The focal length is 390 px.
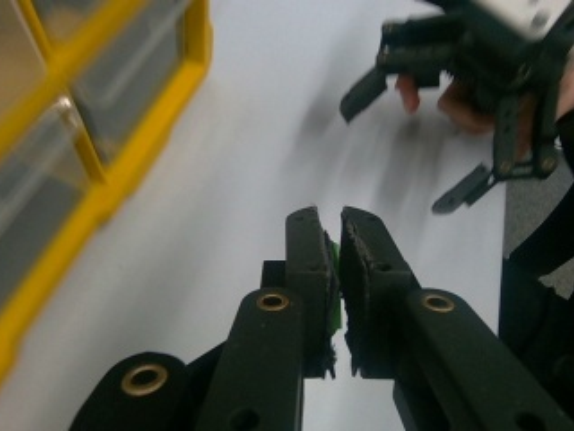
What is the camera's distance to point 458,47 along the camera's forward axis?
246 millimetres

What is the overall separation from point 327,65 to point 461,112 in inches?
5.27

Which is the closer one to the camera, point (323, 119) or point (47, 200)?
point (47, 200)

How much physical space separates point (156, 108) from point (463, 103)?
9.00 inches

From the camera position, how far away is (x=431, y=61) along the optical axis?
0.838 ft

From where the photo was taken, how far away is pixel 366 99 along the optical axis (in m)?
0.28

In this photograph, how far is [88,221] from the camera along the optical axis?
0.24m

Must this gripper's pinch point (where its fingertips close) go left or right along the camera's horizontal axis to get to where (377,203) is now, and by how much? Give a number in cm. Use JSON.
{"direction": "right", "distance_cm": 6.0}

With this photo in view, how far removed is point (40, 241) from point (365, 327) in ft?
0.65

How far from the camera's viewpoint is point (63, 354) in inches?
8.79

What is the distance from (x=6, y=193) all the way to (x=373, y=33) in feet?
1.19

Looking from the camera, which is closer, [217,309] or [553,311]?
[217,309]

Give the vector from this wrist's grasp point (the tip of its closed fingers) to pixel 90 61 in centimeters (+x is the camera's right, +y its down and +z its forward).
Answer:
(-10.0, -7.6, 6.3)

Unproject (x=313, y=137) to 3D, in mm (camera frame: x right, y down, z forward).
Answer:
(22, -65, 326)

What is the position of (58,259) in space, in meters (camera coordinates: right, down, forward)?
(-0.129, 0.025, 0.222)

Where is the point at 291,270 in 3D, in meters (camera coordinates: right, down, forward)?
(0.001, 0.011, 0.079)

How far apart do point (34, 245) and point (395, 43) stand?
258mm

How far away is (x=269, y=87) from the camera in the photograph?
340mm

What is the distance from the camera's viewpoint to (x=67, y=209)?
0.23m

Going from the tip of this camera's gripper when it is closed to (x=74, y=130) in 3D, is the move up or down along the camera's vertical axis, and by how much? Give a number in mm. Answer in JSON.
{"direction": "up", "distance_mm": 47}

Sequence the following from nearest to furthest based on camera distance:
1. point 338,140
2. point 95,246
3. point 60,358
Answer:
point 60,358
point 95,246
point 338,140

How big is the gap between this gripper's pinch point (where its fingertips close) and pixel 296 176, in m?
0.20

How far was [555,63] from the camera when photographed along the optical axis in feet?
0.70

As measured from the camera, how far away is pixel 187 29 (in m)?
0.28

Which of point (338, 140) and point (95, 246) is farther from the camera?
point (338, 140)

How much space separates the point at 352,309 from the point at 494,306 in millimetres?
252

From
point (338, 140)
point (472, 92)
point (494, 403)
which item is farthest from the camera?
point (338, 140)
